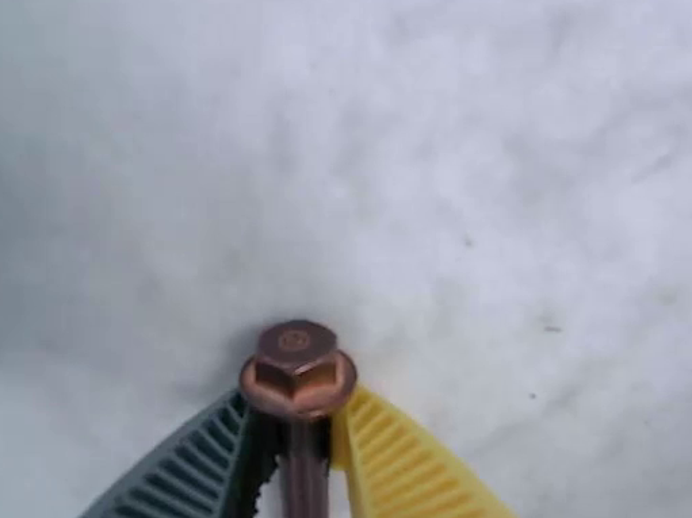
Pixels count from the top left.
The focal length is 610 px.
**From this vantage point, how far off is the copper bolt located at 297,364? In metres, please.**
About 0.100 metres.

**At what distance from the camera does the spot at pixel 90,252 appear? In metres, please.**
About 0.105 metres.

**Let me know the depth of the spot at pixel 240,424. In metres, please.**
About 0.102 metres.

